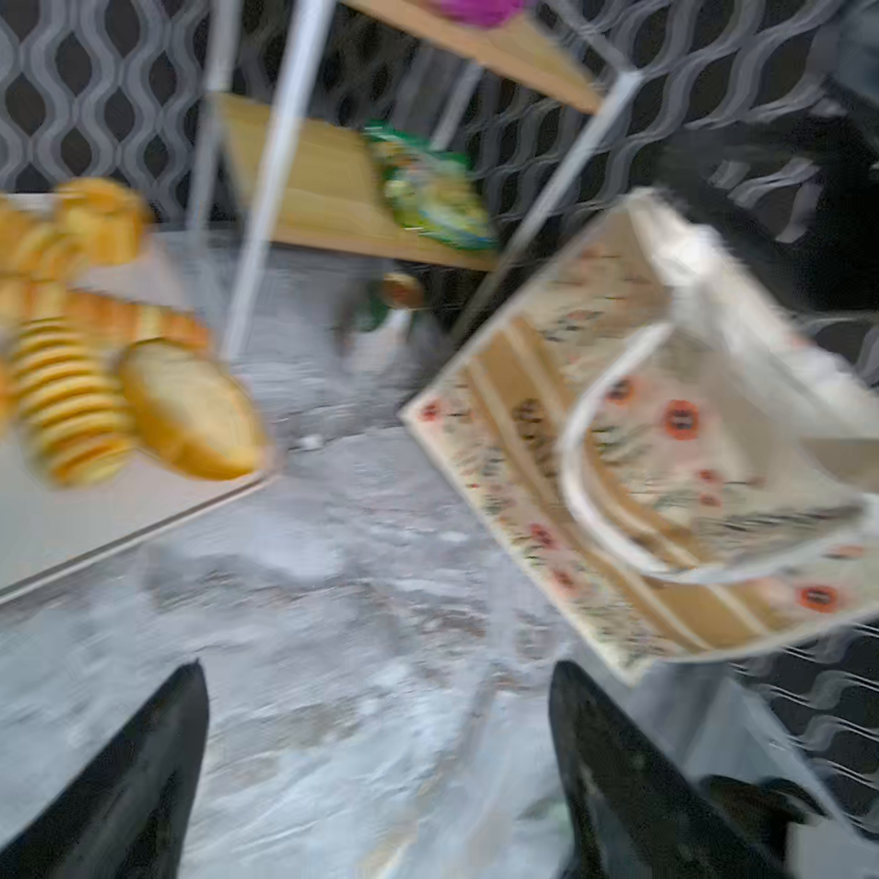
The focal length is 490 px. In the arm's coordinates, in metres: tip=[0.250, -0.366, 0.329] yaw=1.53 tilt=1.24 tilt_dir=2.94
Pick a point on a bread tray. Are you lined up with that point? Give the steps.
Bread tray: pixel (34, 533)
Where the gripper would land if lowered vertically: (156, 834)
Error right in the picture ≈ -0.131 m
Error up in the picture ≈ 0.156 m
Picture right, in the arm's axes = (cos(yaw), sin(yaw)) = (cos(1.53), sin(1.53)) = (0.041, 0.999)
Picture up, in the arm's axes = (-sin(yaw), cos(yaw)) = (-0.999, 0.041)
Move = error right × picture right + error up × picture up = -0.131 × (0.041, 0.999) + 0.156 × (-0.999, 0.041) = (-0.161, -0.124) m
New position = tip + move = (0.250, -0.366) + (-0.161, -0.124) = (0.089, -0.490) m
Distance to move = √((-0.161)² + (-0.124)²) = 0.203 m
Lined up (within 0.02 m)? 0.203 ≥ 0.02, so no
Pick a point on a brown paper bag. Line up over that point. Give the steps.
Brown paper bag: pixel (631, 477)
Where the gripper would land if lowered vertically: (156, 834)
Error right in the picture ≈ 0.282 m
Error up in the picture ≈ 0.205 m
Picture right, in the arm's axes = (cos(yaw), sin(yaw)) = (cos(1.53), sin(1.53)) = (0.041, 0.999)
Picture up, in the arm's axes = (-sin(yaw), cos(yaw)) = (-0.999, 0.041)
Move = error right × picture right + error up × picture up = 0.282 × (0.041, 0.999) + 0.205 × (-0.999, 0.041) = (-0.193, 0.290) m
New position = tip + move = (0.250, -0.366) + (-0.193, 0.290) = (0.057, -0.076) m
Distance to move = √((-0.193)² + 0.290²) = 0.348 m
Lined up before moving (within 0.02 m)? 0.348 ≥ 0.02, so no
